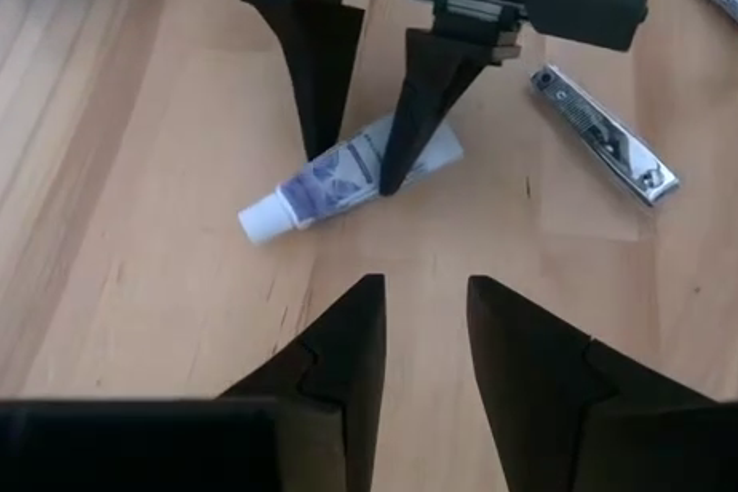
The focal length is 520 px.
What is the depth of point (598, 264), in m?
0.21
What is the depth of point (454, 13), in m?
0.17
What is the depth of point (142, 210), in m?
0.24
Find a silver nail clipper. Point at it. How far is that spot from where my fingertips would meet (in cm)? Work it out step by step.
Where the fingertips would meet: at (429, 302), depth ≈ 11.0 cm
Silver nail clipper: at (620, 149), depth ≈ 21.6 cm
Forward = object depth - fingertip depth = 21.6 - 11.0 = 10.6 cm
Right of the fingertips ≈ 9.0 cm
Down from the fingertips ≈ -4.5 cm
Straight-line distance = √(forward² + right² + down²) = √(10.6² + 9.0² + (-4.5)²) = 14.6 cm
